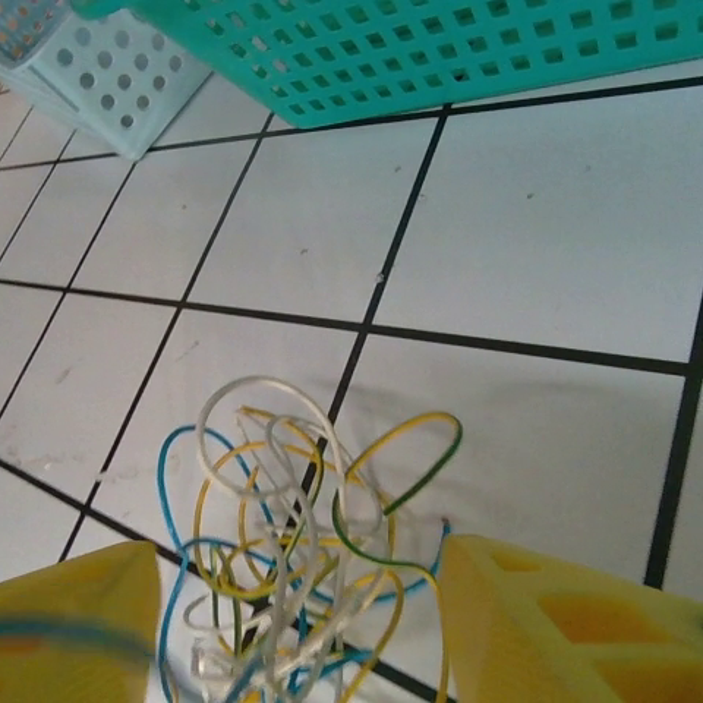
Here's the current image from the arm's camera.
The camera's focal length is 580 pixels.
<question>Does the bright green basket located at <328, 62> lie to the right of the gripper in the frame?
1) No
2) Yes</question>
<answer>2) Yes</answer>
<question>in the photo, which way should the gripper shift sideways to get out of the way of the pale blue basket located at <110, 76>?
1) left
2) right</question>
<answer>2) right</answer>
